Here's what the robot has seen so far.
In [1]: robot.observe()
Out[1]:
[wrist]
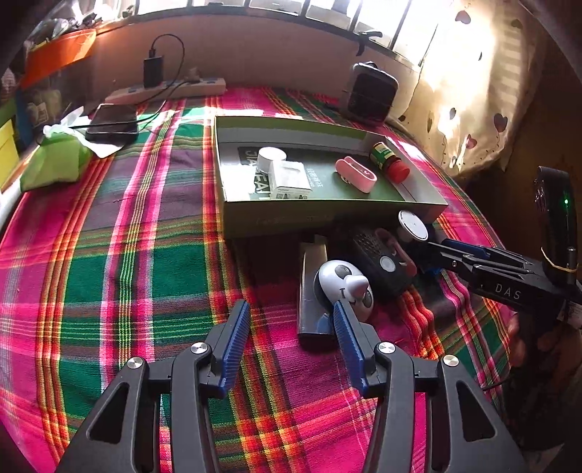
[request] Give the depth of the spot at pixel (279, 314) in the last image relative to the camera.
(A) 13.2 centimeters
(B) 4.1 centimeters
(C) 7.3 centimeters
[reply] (A)
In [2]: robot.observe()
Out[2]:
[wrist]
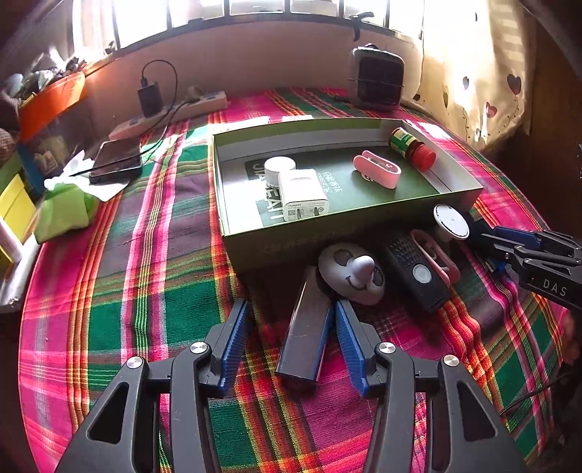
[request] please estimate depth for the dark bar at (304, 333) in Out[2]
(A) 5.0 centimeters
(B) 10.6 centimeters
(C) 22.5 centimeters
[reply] (B)
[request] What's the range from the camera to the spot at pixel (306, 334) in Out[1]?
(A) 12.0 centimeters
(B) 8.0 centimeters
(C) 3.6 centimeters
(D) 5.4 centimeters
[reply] (A)
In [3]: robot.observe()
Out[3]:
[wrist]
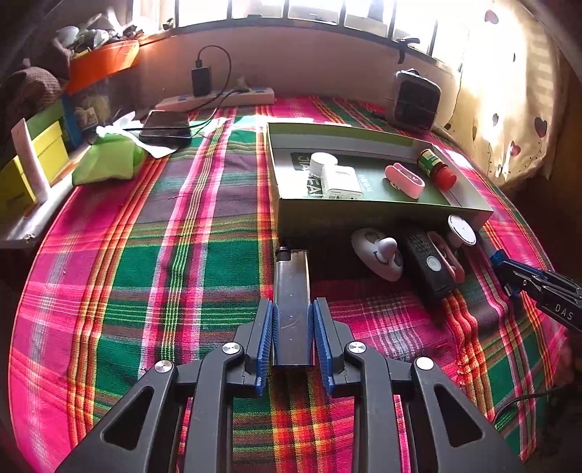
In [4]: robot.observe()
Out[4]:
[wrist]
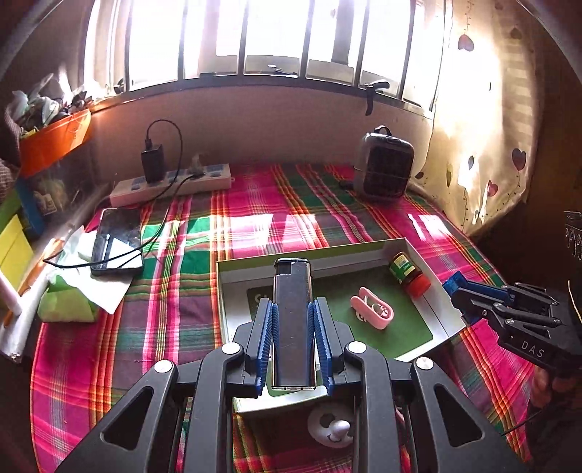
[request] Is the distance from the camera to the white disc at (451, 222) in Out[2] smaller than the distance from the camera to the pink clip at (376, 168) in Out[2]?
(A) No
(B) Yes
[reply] (B)
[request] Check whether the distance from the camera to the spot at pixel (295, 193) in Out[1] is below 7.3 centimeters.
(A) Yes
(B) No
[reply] (B)
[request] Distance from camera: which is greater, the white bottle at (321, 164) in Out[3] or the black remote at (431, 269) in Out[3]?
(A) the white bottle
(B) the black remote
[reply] (A)
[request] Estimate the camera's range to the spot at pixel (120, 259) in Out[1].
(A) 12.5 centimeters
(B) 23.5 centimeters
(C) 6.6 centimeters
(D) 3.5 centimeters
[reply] (A)
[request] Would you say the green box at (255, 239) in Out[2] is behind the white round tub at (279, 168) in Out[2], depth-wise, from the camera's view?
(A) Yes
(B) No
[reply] (B)
